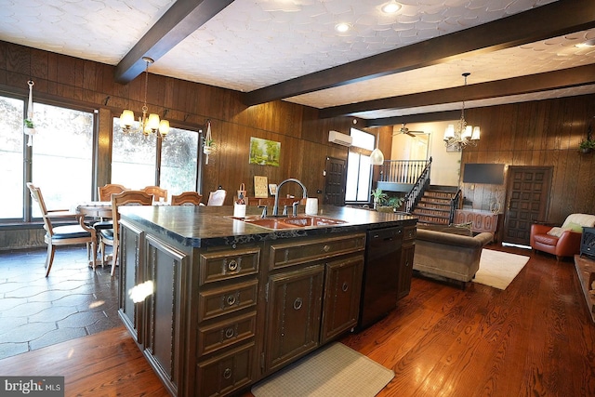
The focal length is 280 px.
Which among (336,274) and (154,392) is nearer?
(154,392)

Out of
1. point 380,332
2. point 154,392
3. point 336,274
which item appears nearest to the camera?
point 154,392

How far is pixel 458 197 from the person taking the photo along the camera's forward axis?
8234mm

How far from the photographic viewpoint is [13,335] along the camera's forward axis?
2104mm

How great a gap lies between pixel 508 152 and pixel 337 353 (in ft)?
26.8

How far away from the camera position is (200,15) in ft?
8.93

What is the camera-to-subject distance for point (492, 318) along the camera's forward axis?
9.62 feet

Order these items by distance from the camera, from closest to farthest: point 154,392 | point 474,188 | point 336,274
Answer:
1. point 154,392
2. point 336,274
3. point 474,188

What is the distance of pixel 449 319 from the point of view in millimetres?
2865

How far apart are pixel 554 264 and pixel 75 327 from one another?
7488 mm

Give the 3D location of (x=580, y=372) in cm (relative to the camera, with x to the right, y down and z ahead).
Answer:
(211, 129, 209)

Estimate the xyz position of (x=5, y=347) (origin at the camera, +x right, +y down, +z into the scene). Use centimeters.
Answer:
(-204, 104, 196)

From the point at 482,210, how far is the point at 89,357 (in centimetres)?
883

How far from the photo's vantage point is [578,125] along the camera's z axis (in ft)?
22.0

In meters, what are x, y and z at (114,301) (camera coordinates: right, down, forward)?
(-1.78, 1.01, 2.74)

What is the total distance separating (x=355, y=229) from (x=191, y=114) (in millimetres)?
4688

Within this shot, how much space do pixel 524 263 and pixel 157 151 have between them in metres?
7.36

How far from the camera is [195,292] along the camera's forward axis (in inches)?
53.2

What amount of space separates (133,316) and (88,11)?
3358 mm

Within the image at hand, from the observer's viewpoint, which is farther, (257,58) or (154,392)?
(257,58)

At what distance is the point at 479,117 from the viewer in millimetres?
8117

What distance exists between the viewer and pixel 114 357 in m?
1.93

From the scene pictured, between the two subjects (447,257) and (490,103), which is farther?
(490,103)
